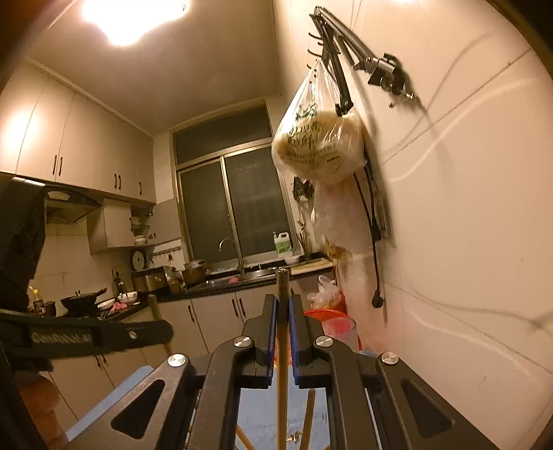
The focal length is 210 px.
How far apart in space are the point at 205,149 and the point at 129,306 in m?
1.741

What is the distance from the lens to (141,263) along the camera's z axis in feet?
6.181

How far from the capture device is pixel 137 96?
4.083 feet

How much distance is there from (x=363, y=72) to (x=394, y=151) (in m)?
0.200

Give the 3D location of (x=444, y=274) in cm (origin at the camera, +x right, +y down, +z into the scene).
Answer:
(27.1, 5.0, 26.9)

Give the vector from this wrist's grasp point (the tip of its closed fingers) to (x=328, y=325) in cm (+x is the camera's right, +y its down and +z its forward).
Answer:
(9.5, 12.3, 26.2)

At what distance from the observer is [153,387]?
5.2 centimetres

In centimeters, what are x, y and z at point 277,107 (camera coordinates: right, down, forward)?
(-2.2, -144.2, 191.2)

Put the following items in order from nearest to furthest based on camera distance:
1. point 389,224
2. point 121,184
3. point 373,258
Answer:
1. point 389,224
2. point 373,258
3. point 121,184

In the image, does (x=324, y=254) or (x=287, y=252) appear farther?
(x=287, y=252)

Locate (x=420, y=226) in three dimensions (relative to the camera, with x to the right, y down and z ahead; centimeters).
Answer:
(25.7, -3.3, 32.7)

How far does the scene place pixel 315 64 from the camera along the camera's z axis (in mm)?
466

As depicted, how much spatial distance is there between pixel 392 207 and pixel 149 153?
2.480 meters

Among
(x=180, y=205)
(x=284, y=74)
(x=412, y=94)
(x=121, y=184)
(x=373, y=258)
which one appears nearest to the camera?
(x=412, y=94)

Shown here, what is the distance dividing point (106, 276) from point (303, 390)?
6.475ft

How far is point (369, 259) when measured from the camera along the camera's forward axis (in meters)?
0.651

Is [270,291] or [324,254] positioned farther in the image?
[324,254]

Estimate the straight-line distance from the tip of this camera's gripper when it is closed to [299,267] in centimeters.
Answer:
138.4

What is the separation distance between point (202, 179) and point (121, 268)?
1.264m

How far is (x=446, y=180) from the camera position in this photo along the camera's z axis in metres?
0.223

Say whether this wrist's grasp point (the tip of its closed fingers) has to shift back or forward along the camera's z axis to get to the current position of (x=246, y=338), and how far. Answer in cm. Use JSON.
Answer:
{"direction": "back", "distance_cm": 4.9}

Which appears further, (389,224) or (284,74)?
(284,74)

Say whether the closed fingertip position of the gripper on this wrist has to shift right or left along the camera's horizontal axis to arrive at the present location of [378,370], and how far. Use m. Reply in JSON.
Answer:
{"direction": "right", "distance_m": 0.036}

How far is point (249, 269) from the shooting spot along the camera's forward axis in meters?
1.884

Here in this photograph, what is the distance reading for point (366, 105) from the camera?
1.251 feet

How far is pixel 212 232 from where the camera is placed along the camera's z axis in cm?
209.5

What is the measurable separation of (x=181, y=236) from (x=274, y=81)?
185.5 centimetres
